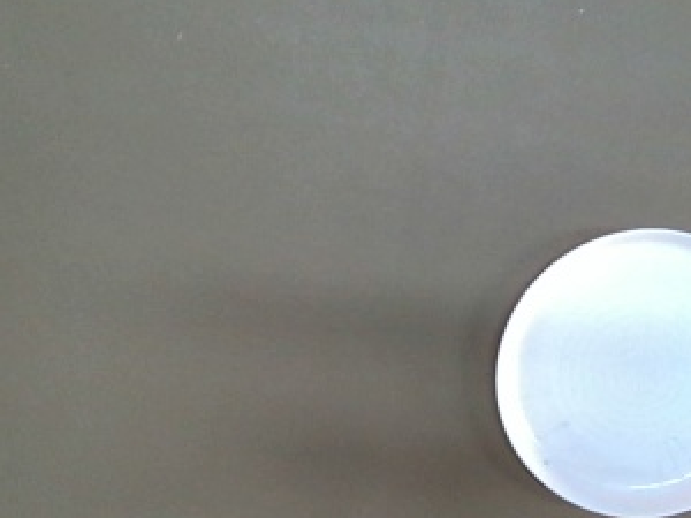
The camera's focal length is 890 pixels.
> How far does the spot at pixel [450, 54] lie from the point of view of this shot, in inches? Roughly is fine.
That's 21 in.
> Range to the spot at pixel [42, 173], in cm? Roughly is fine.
58 cm from the camera.
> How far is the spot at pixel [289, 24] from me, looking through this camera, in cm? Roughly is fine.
That's 55 cm.
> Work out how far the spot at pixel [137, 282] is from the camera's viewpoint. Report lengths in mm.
Roughly 580 mm.
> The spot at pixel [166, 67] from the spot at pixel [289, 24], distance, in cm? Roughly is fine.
Roughly 8 cm in a straight line.
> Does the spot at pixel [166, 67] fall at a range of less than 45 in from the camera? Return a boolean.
True
